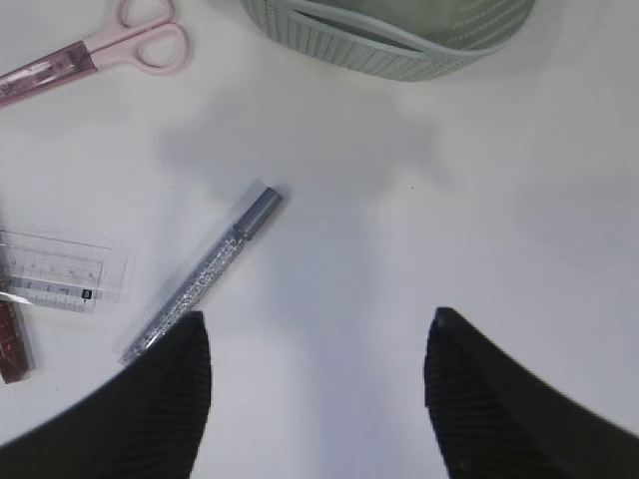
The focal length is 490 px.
Query: How far does the camera sit from point (60, 297)?
[A] 5.9 cm [B] 28.0 cm [C] 9.9 cm [D] 16.7 cm
Result: B
Query: How far does the camera sit from point (624, 81)?
[A] 32.3 cm [B] 55.2 cm
Result: A
Query: How far does the camera sit from point (553, 219)?
[A] 31.6 cm [B] 57.7 cm
Result: A
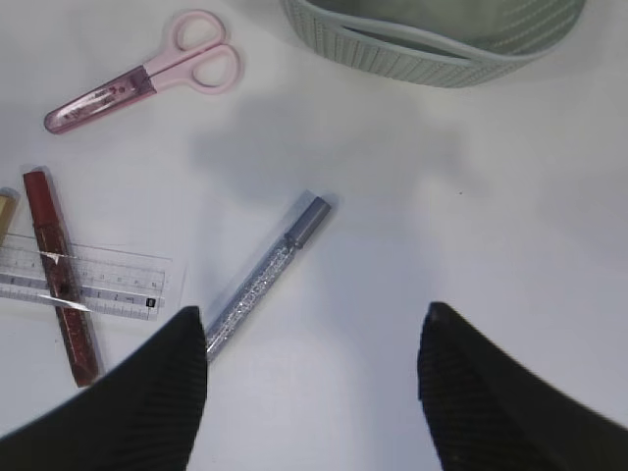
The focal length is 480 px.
Query: How far does the camera sit from point (200, 273)?
[A] 53.6 cm [B] 8.9 cm [C] 29.5 cm [D] 16.2 cm
Result: C
Query: How far does the camera sit from point (123, 307)?
[A] 29.3 cm [B] 49.1 cm [C] 82.5 cm [D] 17.4 cm
Result: A
Query: How far does the camera sit from point (9, 311)?
[A] 29.1 cm [B] 5.6 cm [C] 9.8 cm [D] 16.8 cm
Result: A
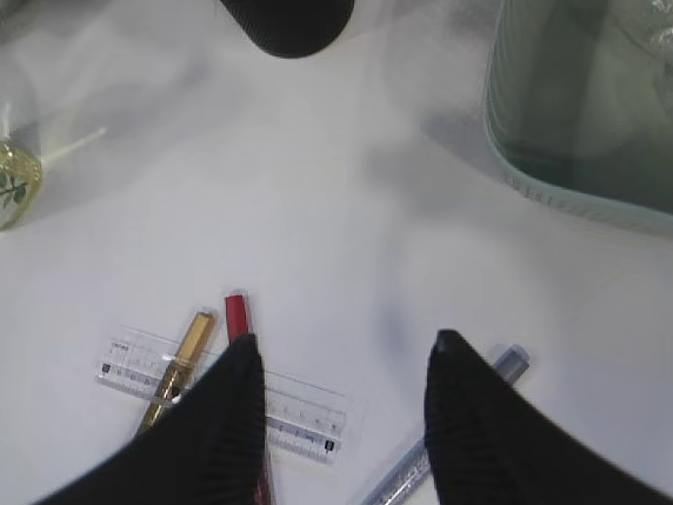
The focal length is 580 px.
Query: How far does the camera sit from point (68, 45)?
[A] 83.6 cm [B] 42.5 cm
Result: B
Query: How far does the camera sit from point (640, 164)?
[A] 106.8 cm [B] 31.7 cm [C] 58.2 cm [D] 195.9 cm
Result: B
Query: How far does the camera sit from point (37, 380)?
[A] 39.8 cm [B] 18.7 cm
Result: A
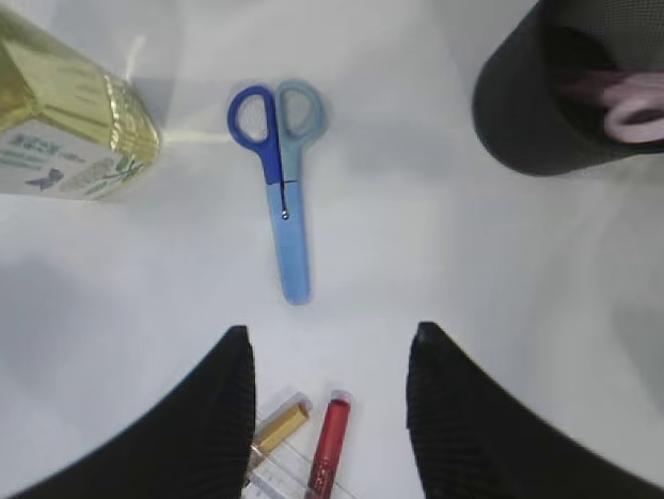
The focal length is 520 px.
Query: How far does the camera sit from point (221, 462)?
[A] 9.1 cm [B] 18.1 cm [C] 35.9 cm
Result: A
Query: How far does the camera sit from point (190, 280)?
[A] 30.1 cm [B] 229.7 cm [C] 116.7 cm [D] 59.3 cm
Result: A
Query: How far does the camera sit from point (373, 94)?
[A] 8.2 cm [B] 15.4 cm [C] 28.9 cm [D] 54.4 cm
Result: C
